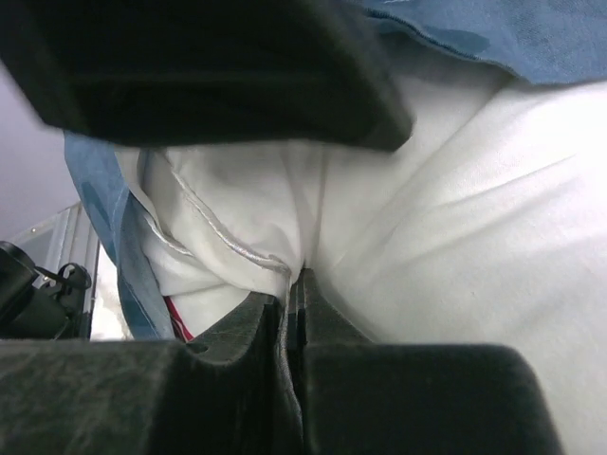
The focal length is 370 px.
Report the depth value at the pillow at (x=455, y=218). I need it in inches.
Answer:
4.1 inches.
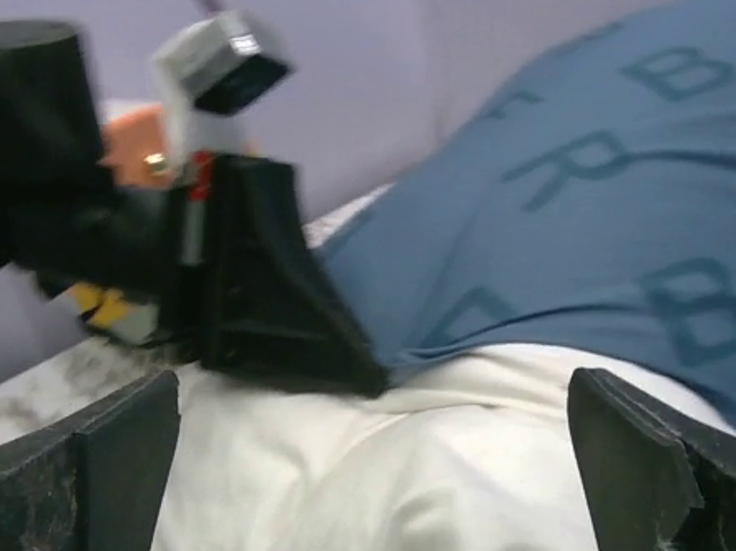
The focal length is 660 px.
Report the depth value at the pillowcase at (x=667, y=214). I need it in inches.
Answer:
11.7 inches.
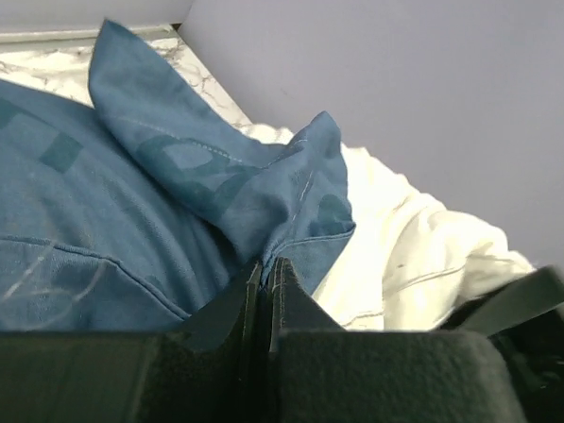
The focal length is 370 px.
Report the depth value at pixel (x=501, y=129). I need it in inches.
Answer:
22.1 inches.
